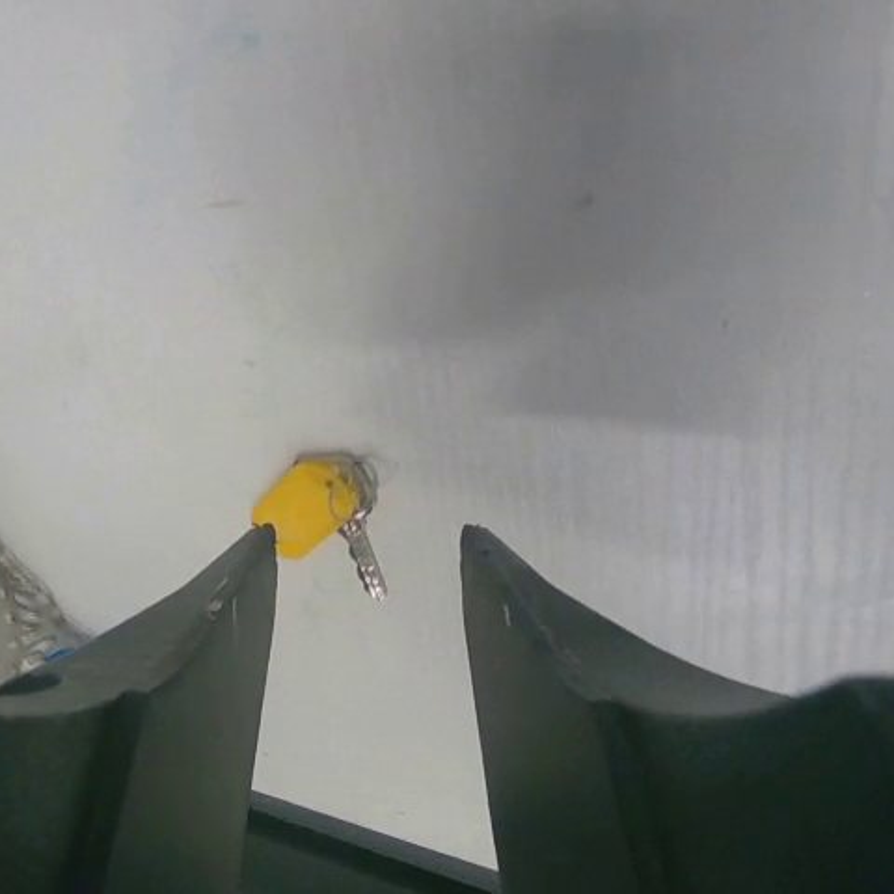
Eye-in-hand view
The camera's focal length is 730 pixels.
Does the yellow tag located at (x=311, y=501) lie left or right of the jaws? left
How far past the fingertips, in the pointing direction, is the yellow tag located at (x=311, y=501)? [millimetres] roughly 37 millimetres
